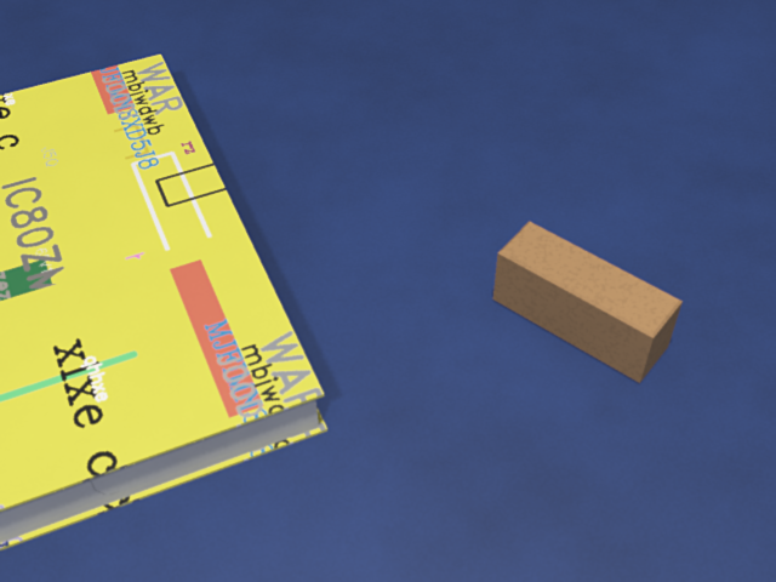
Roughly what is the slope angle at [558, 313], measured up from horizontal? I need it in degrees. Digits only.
90
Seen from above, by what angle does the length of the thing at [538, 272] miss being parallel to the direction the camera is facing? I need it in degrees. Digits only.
51
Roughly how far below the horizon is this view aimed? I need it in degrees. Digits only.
49
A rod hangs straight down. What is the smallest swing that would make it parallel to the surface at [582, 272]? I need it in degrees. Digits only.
90
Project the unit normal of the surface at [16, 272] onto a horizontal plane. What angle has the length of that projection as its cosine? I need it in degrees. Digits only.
90
